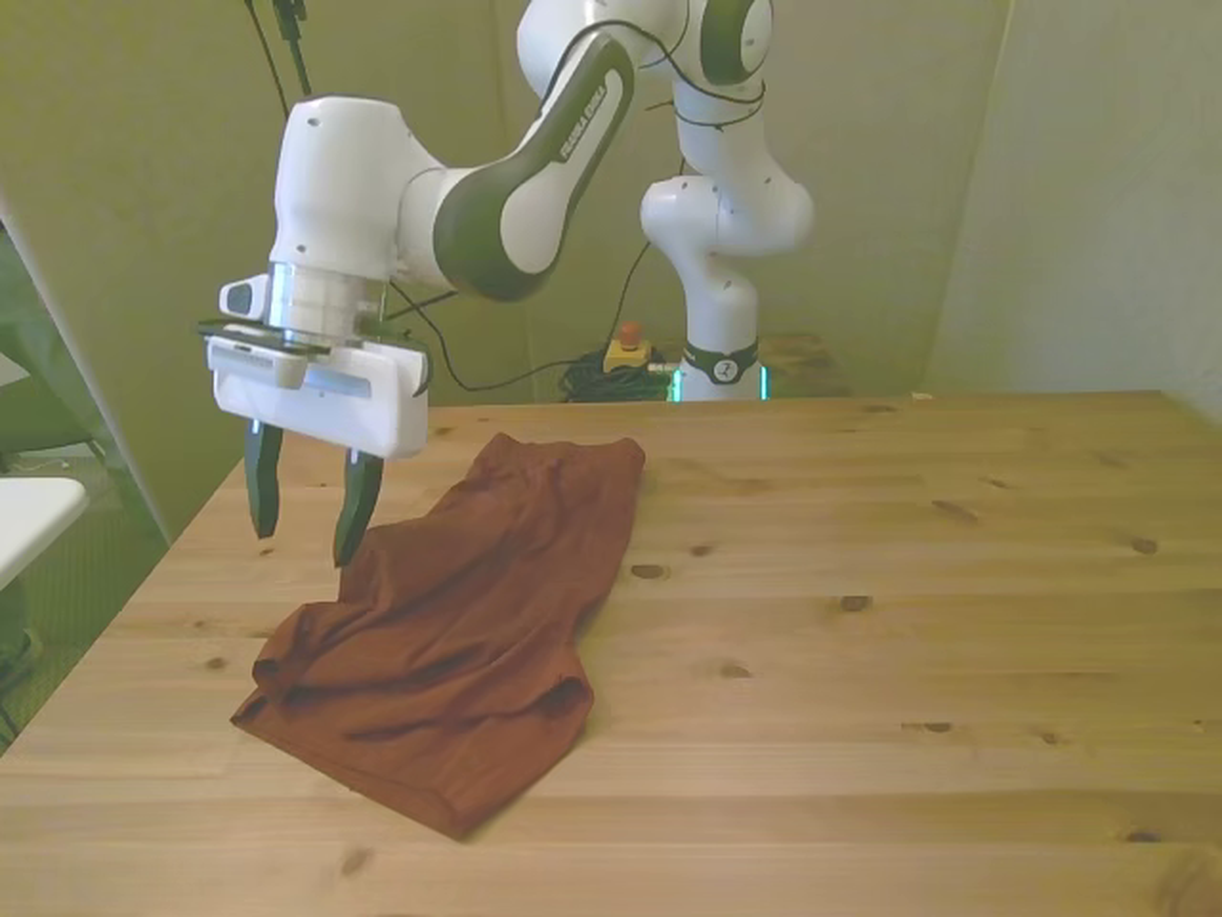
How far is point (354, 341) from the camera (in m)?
0.56
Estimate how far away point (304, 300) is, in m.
0.54
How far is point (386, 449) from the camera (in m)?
0.55
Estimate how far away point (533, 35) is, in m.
0.64
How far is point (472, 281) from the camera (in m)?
0.55
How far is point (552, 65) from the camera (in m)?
0.61
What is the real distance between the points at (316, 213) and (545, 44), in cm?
24.9
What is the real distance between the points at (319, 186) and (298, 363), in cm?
13.5
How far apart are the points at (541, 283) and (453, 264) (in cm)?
6.9
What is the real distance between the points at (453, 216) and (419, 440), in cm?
16.5
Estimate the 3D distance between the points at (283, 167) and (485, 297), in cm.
16.5
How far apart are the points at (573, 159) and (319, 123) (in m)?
0.19
